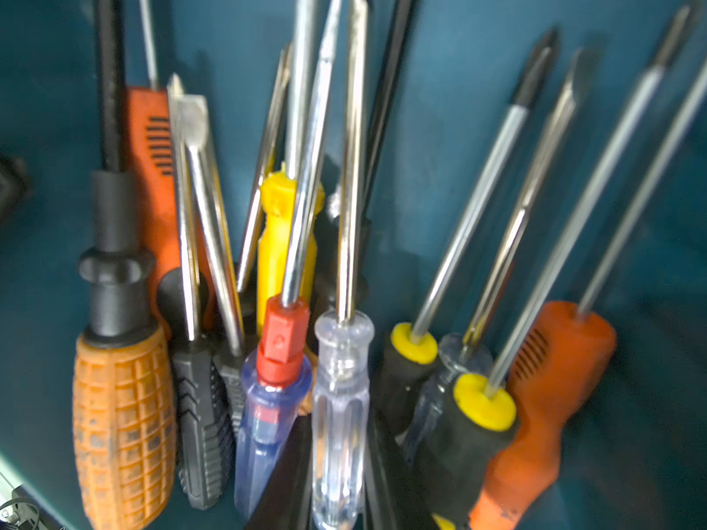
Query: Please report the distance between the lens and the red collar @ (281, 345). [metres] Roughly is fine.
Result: Roughly 0.08 metres from the viewpoint.
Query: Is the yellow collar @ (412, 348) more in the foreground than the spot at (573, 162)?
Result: no
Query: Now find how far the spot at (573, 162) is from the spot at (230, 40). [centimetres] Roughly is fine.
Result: approx 9 centimetres
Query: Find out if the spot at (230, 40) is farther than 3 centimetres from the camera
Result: yes
